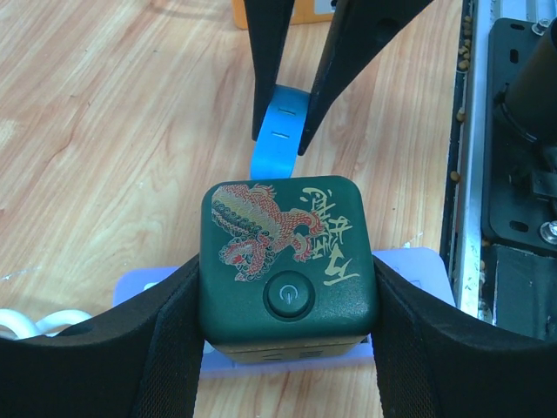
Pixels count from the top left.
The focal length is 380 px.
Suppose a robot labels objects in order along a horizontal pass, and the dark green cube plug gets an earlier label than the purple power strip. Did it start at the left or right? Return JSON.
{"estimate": "left"}
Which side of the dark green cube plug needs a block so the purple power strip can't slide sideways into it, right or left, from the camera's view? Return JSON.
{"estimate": "right"}
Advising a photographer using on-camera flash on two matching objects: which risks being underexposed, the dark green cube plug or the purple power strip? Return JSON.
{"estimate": "the purple power strip"}
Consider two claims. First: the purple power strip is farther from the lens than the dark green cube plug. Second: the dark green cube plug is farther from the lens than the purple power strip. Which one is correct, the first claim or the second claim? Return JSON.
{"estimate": "the first claim"}
